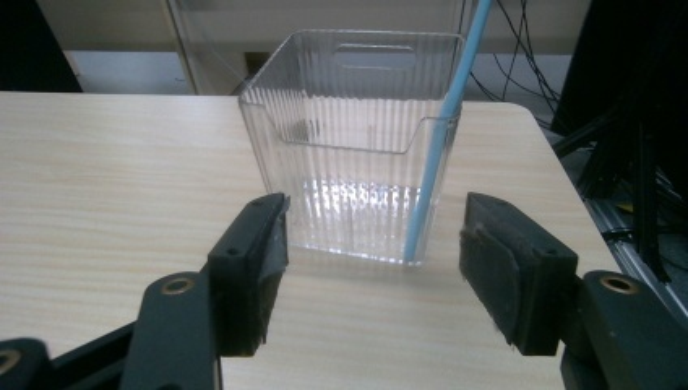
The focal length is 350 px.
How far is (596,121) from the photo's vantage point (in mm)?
1059

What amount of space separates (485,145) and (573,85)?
996mm

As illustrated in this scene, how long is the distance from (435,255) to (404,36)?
0.465 feet

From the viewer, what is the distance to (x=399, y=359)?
182mm

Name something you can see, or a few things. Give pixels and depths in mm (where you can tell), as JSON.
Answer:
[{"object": "straw", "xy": [442, 138], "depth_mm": 162}, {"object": "container", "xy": [357, 145]}]

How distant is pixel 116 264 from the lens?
23.9 cm

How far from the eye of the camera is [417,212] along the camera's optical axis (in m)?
0.193

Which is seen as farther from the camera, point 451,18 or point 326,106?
point 451,18

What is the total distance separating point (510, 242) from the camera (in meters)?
0.078

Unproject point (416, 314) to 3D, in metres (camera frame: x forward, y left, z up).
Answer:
(0.201, -0.041, -0.068)

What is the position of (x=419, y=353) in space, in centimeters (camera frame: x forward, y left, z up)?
(18.5, -4.0, -8.3)

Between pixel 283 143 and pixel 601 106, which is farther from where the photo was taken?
pixel 601 106

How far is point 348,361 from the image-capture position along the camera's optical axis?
0.600 ft

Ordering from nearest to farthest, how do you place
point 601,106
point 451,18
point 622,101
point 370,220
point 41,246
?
1. point 370,220
2. point 41,246
3. point 622,101
4. point 601,106
5. point 451,18

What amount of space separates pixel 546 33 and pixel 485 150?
1198 mm

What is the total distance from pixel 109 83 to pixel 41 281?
93.11 inches

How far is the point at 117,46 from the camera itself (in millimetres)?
1544

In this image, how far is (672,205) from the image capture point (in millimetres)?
1041
